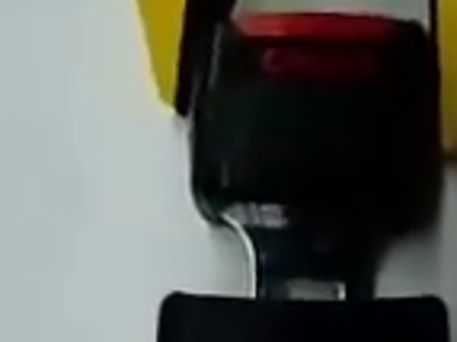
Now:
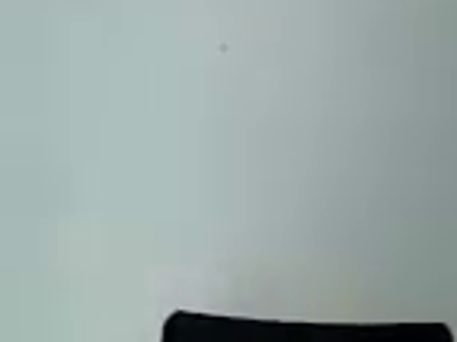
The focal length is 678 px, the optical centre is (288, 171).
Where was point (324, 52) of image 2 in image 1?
hidden
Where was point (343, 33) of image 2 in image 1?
hidden
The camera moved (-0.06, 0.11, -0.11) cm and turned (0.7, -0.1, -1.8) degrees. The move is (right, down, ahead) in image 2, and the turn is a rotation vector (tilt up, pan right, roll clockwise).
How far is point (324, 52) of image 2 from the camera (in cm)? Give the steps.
Same point in image 1: hidden, so can't triangulate
Depth by eye ~ 17.0 cm
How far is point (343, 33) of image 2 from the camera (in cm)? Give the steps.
Same point in image 1: hidden, so can't triangulate
Depth by eye ~ 17.3 cm
